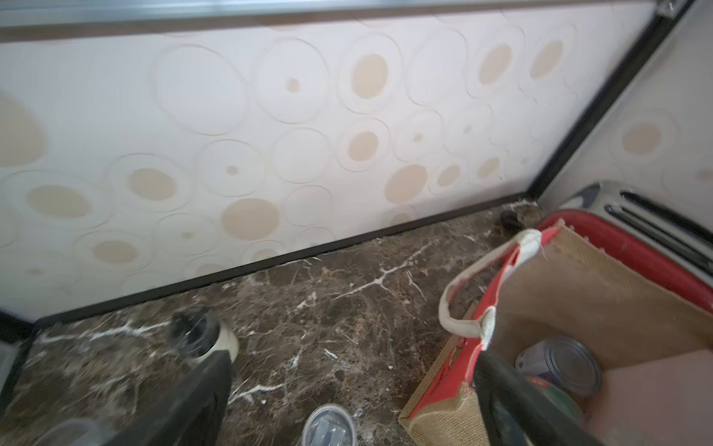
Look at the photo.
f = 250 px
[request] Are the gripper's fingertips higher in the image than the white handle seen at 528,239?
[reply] No
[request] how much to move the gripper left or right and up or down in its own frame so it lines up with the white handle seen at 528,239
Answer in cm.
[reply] 20.5 centimetres right; 6.0 centimetres down
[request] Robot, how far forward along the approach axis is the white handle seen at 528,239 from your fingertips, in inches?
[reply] Approx. 7.4 inches
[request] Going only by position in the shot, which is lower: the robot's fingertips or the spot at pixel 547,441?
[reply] The spot at pixel 547,441
